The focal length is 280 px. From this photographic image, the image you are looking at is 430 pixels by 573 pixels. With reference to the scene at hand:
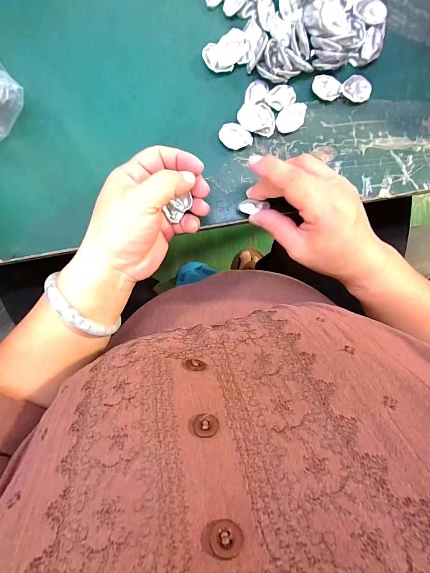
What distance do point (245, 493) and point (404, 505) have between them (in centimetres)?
6.4

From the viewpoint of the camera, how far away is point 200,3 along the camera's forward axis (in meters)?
0.260

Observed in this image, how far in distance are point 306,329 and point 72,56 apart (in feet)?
1.076

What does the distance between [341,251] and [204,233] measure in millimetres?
786

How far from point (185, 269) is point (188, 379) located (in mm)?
832

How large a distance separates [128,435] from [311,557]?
91 millimetres

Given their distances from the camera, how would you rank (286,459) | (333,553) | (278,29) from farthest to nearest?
(278,29) → (286,459) → (333,553)

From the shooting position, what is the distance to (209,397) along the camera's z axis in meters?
0.154

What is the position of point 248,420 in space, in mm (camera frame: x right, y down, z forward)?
(17, 69, 144)

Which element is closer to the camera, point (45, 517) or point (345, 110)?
point (45, 517)

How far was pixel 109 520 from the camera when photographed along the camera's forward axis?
11.7 cm

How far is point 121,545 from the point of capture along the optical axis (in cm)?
11.1

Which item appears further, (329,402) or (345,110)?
(345,110)

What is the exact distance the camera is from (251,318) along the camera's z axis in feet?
0.720

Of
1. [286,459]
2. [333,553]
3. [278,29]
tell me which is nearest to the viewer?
[333,553]

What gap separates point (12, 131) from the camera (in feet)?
0.884

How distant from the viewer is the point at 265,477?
0.126 meters

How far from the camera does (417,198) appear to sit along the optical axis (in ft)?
3.220

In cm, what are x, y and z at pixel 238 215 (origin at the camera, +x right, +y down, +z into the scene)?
(2.2, -6.8, 27.2)

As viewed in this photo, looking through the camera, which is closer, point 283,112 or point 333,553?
point 333,553

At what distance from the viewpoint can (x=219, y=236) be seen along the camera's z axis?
0.967m

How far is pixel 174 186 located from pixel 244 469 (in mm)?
181

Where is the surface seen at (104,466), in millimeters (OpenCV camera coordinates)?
(-51, 84, 132)
